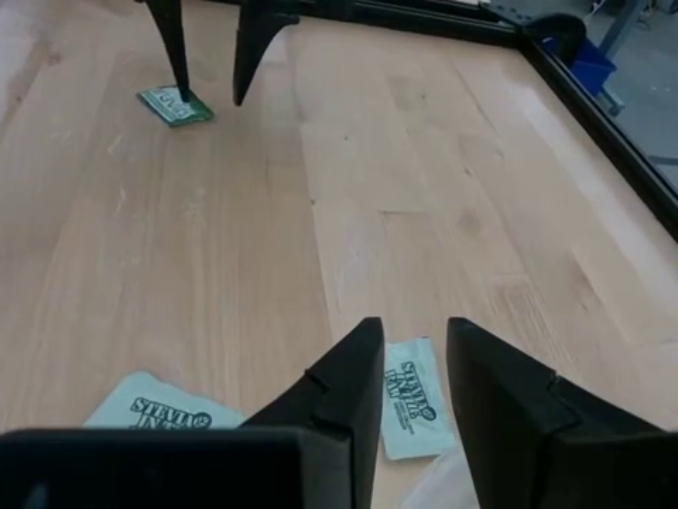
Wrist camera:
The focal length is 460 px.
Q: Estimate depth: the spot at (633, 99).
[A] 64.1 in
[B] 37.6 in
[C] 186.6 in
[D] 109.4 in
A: D
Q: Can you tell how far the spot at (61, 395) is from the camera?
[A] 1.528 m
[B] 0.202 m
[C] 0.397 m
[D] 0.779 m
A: B
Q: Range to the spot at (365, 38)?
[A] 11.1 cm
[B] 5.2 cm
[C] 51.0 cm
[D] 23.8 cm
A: C
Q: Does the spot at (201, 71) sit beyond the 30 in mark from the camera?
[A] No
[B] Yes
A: A
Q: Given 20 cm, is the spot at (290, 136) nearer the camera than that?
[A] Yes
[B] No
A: B
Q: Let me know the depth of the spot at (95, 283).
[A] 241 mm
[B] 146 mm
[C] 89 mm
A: A
